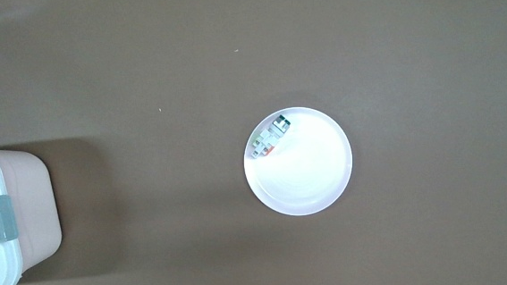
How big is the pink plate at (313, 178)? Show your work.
Physical size ≈ 18.7 cm
Opposite edges: (243, 161), (352, 161)
Apparent size = 352 − 243 = 109 px
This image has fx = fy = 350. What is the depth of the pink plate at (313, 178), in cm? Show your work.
Distance = focal length × physical size / apparent size = 350 × 18.7 / 109 = 60.0 cm
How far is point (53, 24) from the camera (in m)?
0.59
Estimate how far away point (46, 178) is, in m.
0.61
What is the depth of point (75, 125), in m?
0.61
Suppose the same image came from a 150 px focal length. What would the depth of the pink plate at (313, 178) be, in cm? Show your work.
Distance = focal length × physical size / apparent size = 150 × 18.7 / 109 = 25.7 cm
